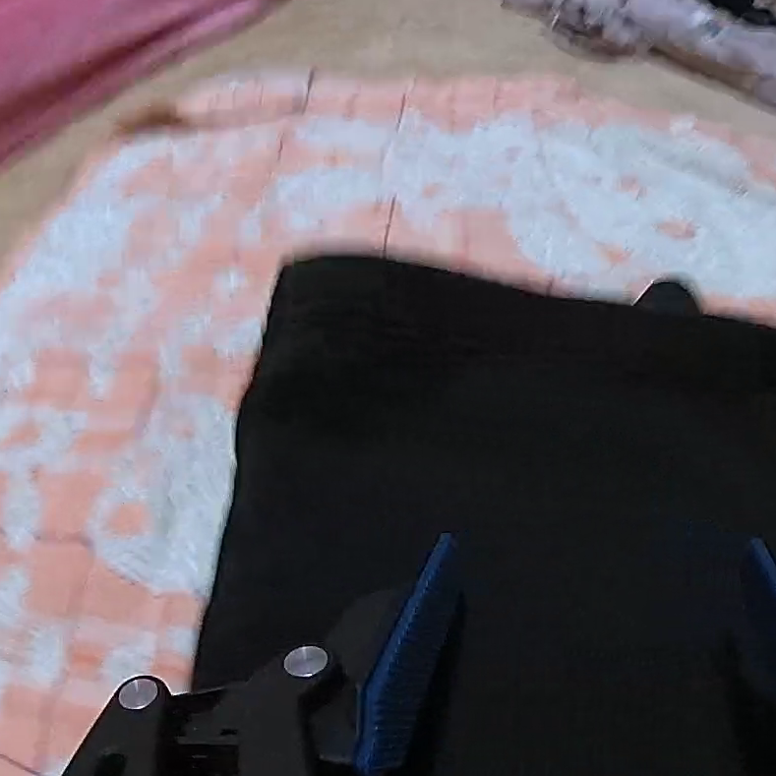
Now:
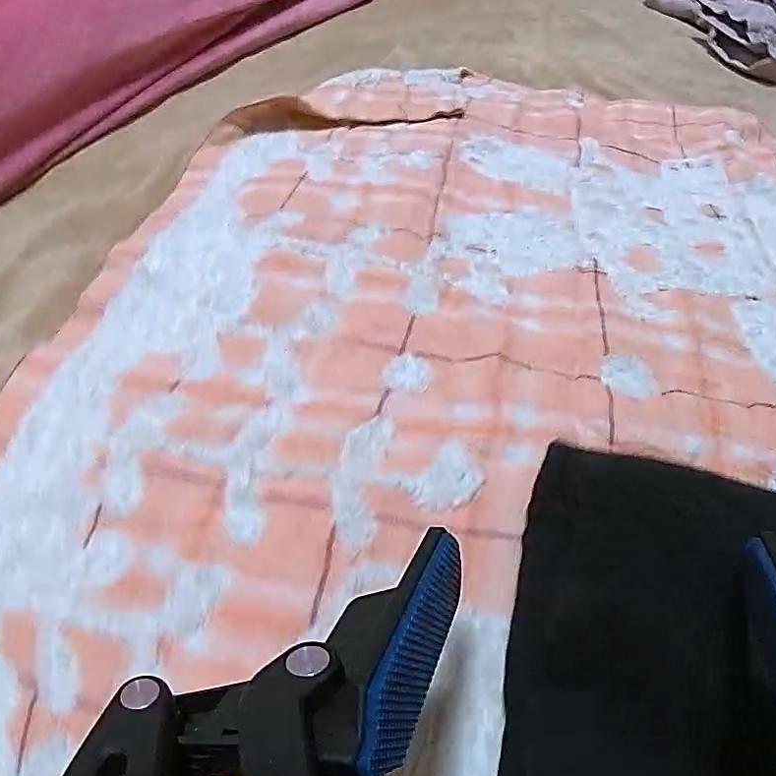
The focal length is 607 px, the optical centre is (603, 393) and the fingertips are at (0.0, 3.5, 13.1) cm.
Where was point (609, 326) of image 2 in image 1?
[391, 238]
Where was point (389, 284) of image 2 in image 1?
[227, 229]
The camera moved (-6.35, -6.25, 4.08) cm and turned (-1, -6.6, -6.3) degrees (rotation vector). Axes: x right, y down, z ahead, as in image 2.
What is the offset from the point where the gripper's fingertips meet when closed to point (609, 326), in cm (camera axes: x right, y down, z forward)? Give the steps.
In image 1: (391, 238)
Lens distortion: too large to triangulate
Depth ≈ 24.6 cm
Right of the camera = (x - centre x) * depth / focal length = (609 - 603) * 24.6 / 607 = 0.2 cm
Down from the camera = (y - centre y) * depth / focal length = (326 - 393) * 24.6 / 607 = -2.7 cm
Offset = (right, down, depth) - fingertips = (0.2, -2.7, 24.6) - (0.0, 3.5, 13.1) = (0.2, -6.2, 11.5) cm
Is that point where the fingertips would close? no
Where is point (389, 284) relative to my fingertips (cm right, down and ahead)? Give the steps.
In image 1: (227, 229)
Lens distortion: too large to triangulate
Depth ≈ 23.3 cm
Right of the camera ≈ -8.7 cm
Down from the camera ≈ -4.4 cm
Offset = (right, down, depth) - fingertips = (-8.7, -4.4, 23.3) - (0.0, 3.5, 13.1) = (-8.7, -7.9, 10.2) cm
Is that point where the fingertips would close? no
